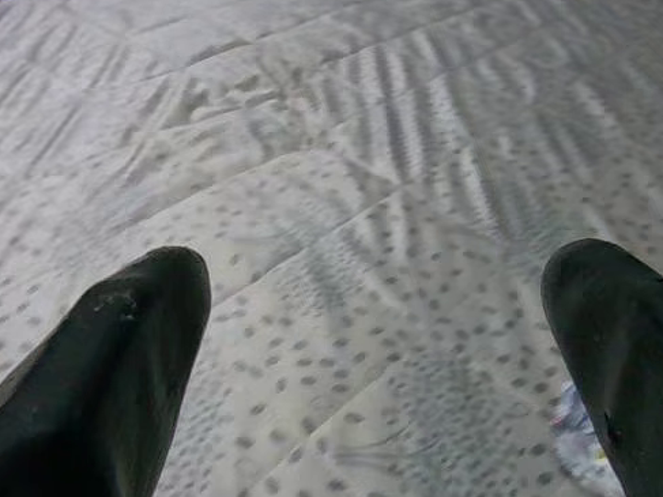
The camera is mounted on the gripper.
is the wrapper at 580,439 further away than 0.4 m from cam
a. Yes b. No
b.
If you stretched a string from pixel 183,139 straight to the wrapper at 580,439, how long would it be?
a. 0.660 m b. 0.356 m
b.
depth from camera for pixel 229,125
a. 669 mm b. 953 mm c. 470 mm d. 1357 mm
c.
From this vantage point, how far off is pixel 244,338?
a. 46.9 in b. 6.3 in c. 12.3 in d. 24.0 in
c.
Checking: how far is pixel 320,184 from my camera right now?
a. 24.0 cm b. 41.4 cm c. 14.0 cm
b.
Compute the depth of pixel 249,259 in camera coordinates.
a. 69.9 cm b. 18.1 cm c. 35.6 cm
c.
